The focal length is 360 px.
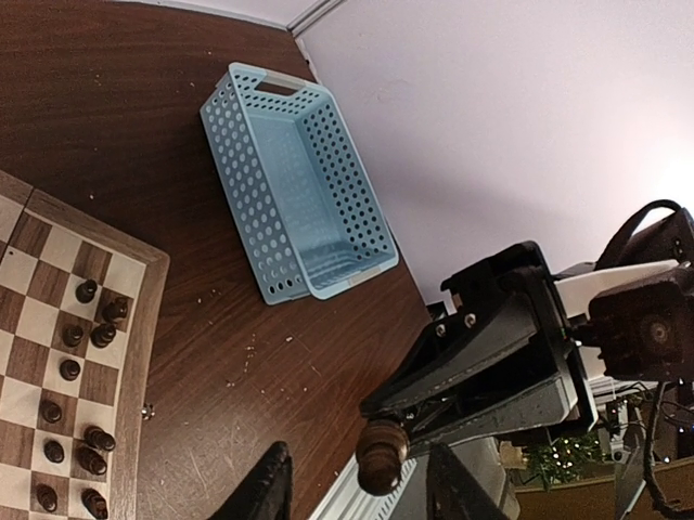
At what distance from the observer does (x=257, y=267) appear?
0.405 meters

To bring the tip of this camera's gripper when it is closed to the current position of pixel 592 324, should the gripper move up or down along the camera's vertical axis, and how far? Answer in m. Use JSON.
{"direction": "up", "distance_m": 0.033}

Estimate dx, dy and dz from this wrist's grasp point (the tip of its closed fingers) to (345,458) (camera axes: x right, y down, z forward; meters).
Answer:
(-0.016, 0.193, 0.343)

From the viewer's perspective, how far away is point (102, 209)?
0.928 feet

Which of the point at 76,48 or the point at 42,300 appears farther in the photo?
the point at 76,48

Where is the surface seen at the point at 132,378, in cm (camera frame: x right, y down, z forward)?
(-18.0, 8.6, 24.7)

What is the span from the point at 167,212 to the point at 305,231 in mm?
208

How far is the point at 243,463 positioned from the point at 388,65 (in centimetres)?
72.3

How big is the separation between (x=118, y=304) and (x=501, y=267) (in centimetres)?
26.3

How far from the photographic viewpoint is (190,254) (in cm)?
35.3

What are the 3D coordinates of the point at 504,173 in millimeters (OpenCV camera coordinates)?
(282, -186, 643)

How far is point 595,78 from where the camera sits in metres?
0.497

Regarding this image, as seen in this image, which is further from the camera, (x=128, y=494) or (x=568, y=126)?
(x=568, y=126)

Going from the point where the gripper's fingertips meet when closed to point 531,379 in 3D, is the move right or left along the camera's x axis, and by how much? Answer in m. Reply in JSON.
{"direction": "right", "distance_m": 0.073}

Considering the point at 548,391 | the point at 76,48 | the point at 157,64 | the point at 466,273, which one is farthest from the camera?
the point at 157,64

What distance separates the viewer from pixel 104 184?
289mm

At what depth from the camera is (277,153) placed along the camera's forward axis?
507 mm

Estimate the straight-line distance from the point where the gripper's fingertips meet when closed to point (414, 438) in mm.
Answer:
42

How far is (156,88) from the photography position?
36.2 centimetres

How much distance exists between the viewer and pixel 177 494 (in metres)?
0.257

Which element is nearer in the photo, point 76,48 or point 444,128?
point 76,48

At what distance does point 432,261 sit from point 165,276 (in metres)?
0.581

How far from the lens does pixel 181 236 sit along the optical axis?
0.350 m

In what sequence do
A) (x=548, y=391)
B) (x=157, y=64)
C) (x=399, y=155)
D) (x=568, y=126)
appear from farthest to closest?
(x=399, y=155), (x=568, y=126), (x=157, y=64), (x=548, y=391)

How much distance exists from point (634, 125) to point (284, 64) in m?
0.658

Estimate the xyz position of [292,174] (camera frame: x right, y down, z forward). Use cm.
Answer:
(-9.6, -14.2, 52.3)

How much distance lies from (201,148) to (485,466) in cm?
87.4
